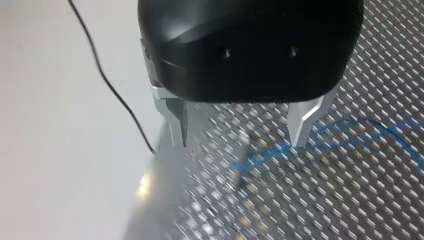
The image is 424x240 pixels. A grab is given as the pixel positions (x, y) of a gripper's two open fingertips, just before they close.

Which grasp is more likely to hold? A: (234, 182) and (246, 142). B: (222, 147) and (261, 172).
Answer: B

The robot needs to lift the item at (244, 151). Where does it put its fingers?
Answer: [[227, 146], [254, 178]]

